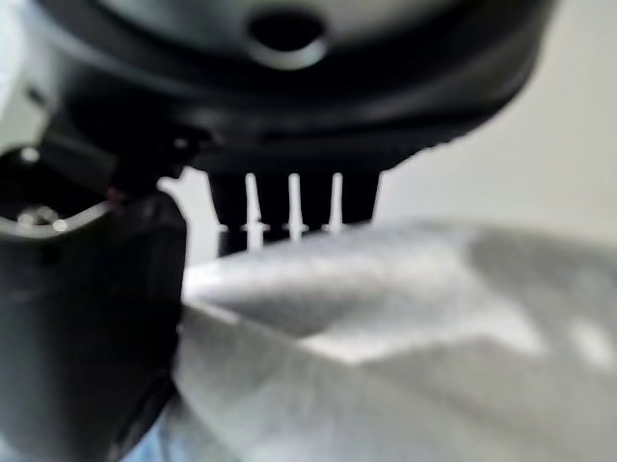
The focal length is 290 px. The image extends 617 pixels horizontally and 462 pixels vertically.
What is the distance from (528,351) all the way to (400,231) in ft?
0.188

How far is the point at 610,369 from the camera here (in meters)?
0.103

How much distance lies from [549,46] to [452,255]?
53.2 centimetres

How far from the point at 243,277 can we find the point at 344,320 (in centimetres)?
3.3

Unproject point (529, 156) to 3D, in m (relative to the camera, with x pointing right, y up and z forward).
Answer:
(0.324, 0.123, 0.425)

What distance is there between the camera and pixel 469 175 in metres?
0.459

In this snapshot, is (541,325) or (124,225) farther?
(541,325)

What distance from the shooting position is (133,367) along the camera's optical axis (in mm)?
66

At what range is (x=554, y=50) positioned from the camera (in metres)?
0.425

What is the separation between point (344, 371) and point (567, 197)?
0.489 m

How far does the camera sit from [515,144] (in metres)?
0.435

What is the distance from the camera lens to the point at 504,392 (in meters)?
0.090

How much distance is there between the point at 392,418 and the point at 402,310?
0.093 ft

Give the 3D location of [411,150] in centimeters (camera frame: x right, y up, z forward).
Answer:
(2.5, 2.2, 7.0)

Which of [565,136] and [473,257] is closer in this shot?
[473,257]

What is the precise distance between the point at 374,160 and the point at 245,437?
0.073m

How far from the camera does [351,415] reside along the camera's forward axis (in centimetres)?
6.5

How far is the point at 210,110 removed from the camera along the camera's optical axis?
5.1 cm

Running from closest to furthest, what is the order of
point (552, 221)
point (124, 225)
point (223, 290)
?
point (124, 225) < point (223, 290) < point (552, 221)

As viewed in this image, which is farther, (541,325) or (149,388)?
(541,325)

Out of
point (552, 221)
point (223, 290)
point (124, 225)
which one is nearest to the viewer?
point (124, 225)

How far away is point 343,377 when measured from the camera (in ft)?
0.224

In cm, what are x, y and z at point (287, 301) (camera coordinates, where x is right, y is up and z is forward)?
(-0.6, -1.7, 8.3)
